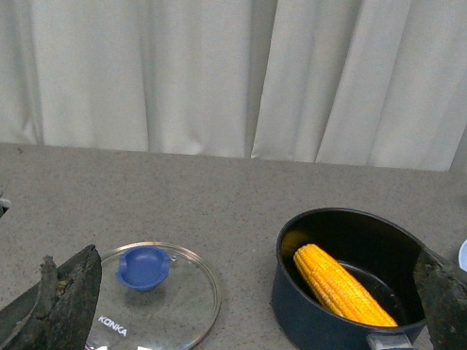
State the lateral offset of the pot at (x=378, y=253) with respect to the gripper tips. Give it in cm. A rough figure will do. Right by 18 cm
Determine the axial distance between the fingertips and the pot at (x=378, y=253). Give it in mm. 274 mm
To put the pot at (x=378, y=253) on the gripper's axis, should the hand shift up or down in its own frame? Down
